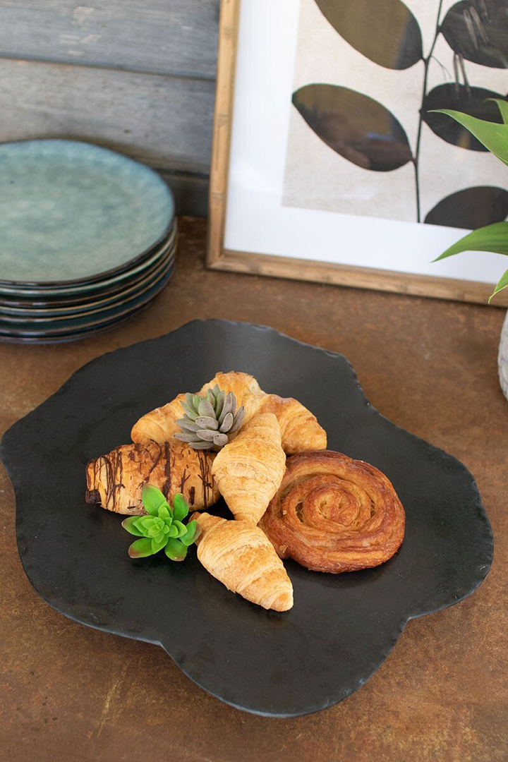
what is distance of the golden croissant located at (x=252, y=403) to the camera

about 34.1 inches

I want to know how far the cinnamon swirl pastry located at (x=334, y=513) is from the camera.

about 31.4 inches

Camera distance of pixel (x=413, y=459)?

about 34.1 inches

